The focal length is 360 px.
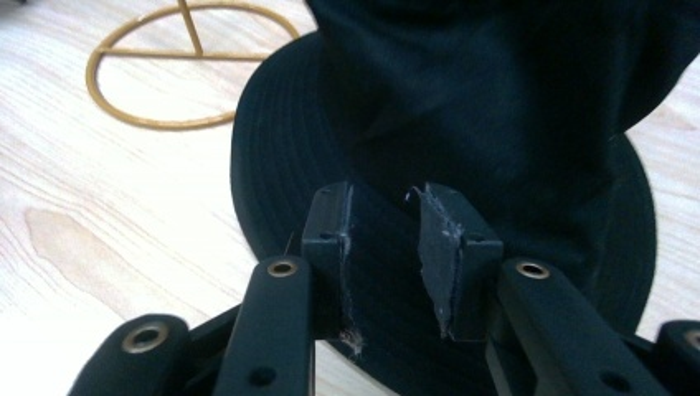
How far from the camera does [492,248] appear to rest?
0.07 m

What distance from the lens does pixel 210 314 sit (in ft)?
0.55

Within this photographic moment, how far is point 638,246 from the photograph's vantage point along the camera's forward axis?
190mm

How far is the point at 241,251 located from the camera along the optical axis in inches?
7.34

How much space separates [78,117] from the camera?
0.24 meters

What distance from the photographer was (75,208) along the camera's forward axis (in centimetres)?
19.8

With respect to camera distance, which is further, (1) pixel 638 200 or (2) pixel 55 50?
(2) pixel 55 50

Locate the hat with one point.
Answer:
(496, 106)

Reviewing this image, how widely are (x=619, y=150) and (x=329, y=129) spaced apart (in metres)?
0.19

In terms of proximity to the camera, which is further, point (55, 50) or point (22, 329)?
point (55, 50)

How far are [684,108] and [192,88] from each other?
0.36 metres

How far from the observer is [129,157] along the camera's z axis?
0.724 feet

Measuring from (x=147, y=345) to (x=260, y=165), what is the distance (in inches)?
6.31

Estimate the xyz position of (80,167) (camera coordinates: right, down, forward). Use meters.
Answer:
(-0.163, -0.018, 0.215)

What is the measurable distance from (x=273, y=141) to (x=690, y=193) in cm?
25.5

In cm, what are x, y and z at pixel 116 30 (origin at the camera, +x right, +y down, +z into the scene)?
(-19.5, -14.0, 29.8)

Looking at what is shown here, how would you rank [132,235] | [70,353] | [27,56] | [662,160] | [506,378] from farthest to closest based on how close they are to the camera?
[27,56]
[662,160]
[132,235]
[70,353]
[506,378]

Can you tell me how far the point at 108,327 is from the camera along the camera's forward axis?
6.40 inches
